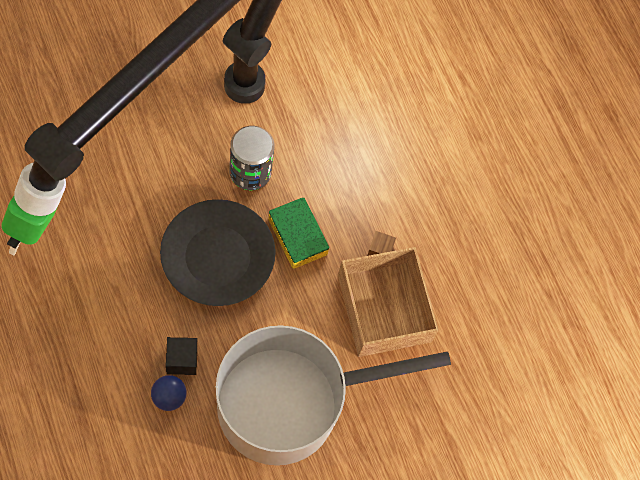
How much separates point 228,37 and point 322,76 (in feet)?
0.794

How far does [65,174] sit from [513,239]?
31.76 inches

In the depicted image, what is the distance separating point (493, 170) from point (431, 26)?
0.315 m

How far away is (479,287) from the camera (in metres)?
1.985

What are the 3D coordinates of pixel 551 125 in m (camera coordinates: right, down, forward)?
(0.427, -0.211, 2.121)

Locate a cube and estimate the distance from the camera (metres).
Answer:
[381, 243], 1.959 metres

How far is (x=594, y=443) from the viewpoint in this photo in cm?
189.8

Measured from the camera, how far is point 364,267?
1.956 meters

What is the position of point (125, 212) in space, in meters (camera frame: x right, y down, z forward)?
(-0.335, -0.047, 1.979)

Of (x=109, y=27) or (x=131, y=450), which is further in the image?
(x=109, y=27)

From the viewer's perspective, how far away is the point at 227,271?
6.399 feet

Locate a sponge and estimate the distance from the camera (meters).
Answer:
(298,232), 1.957 meters

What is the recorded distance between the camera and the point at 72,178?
1994mm

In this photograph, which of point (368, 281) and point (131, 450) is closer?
point (131, 450)

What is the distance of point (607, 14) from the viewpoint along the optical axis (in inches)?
87.65

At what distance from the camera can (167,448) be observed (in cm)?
183.2

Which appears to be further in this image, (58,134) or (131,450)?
(131,450)

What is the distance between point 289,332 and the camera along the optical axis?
182.4 cm

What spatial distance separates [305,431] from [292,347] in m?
0.138
